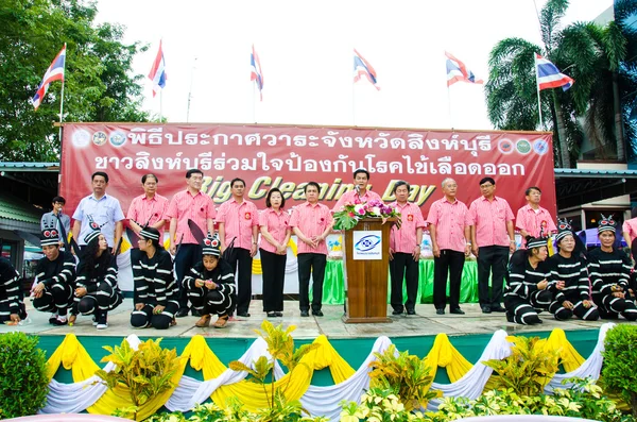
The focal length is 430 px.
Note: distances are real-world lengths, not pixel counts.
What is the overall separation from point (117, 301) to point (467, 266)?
530 cm

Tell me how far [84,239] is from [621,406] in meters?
5.02

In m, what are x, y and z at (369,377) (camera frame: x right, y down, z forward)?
(0.35, 1.12, 2.93)

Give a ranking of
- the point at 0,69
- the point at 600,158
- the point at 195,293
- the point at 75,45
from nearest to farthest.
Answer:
the point at 195,293
the point at 0,69
the point at 75,45
the point at 600,158

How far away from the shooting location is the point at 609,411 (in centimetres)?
282

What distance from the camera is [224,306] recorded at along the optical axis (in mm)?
4012

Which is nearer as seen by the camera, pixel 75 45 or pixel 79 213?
pixel 79 213

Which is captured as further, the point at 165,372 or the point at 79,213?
the point at 79,213

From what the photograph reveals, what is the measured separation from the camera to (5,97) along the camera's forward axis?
10.8 m

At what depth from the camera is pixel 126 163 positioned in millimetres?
6922

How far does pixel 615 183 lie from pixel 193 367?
9508mm

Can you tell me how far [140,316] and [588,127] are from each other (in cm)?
1716

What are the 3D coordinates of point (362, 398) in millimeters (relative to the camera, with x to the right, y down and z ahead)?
(257, 1089, 2527)

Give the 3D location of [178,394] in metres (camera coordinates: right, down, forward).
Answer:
(-0.93, 1.22, 2.89)

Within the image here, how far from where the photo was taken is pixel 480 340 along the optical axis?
10.6 feet

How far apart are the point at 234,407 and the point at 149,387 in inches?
21.9

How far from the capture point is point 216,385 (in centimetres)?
286

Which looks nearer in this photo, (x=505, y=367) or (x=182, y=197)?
(x=505, y=367)

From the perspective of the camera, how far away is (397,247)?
16.2 ft

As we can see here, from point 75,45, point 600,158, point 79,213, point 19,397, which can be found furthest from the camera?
point 600,158

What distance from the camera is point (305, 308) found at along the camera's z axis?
4.78 metres

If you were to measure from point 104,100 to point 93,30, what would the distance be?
112 inches

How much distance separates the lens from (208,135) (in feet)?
23.2
